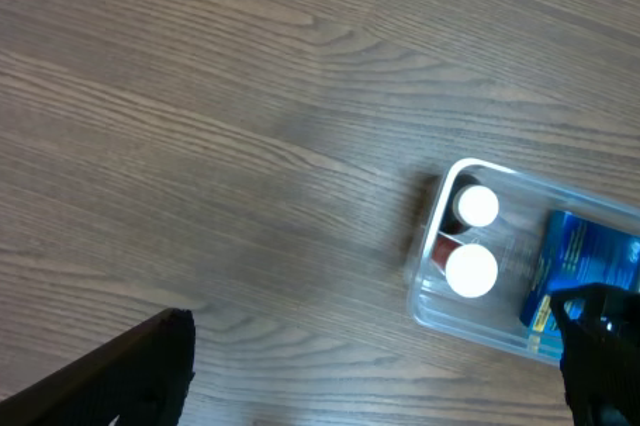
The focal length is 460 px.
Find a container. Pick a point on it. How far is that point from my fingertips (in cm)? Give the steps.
Where the fingertips would meet: pixel (373, 336), depth ≈ 9.5 cm
Container: pixel (480, 319), depth ≈ 43.9 cm
Forward = object depth - fingertip depth = 43.9 - 9.5 = 34.4 cm
Right of the fingertips ≈ 9.9 cm
Down from the fingertips ≈ 10.6 cm
Total distance = sqrt(forward^2 + right^2 + down^2) = sqrt(34.4^2 + 9.9^2 + 10.6^2) = 37.3 cm
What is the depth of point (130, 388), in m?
0.073
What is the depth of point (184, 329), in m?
0.093
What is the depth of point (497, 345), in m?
0.440
